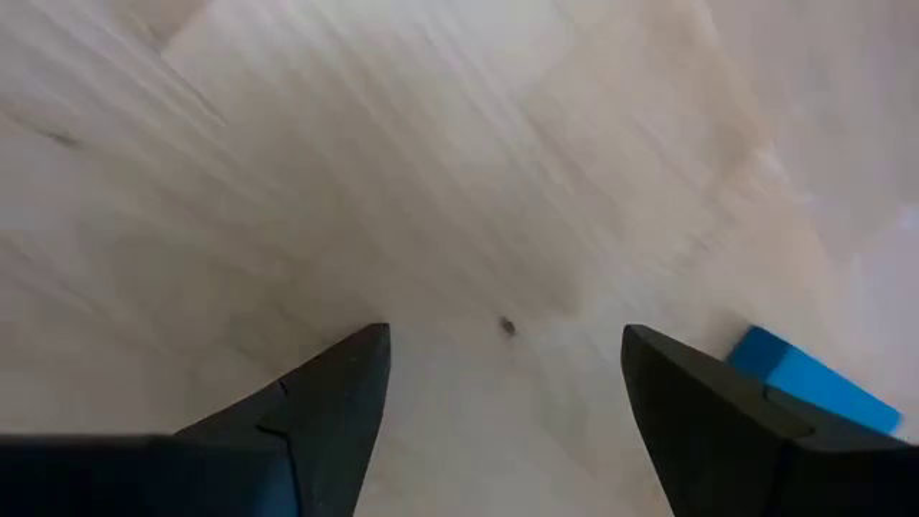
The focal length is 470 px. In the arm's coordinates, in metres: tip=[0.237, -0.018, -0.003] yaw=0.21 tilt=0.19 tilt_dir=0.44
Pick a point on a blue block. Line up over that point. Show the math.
Blue block: at (767, 358)
Spot straight below the gripper: (497, 324)
Offset right in the image: about 0.076 m
Offset up in the image: about -0.014 m
Image right, in the arm's axes = (cos(yaw), sin(yaw)) = (cos(0.21), sin(0.21)) = (0.978, 0.208)
Image up, in the arm's axes = (-sin(yaw), cos(yaw)) = (-0.208, 0.978)
Move = offset right * image right + offset up * image up = 0.076 * (0.978, 0.208) + (-0.014) * (-0.208, 0.978) = (0.077, 0.002) m
Target = tip + move = (0.237, -0.018) + (0.077, 0.002) = (0.314, -0.016) m
Distance to move = sqrt(0.077^2 + 0.002^2) = 0.077 m
Lined up before moving (within 0.02 m)? 0.077 >= 0.02, so no
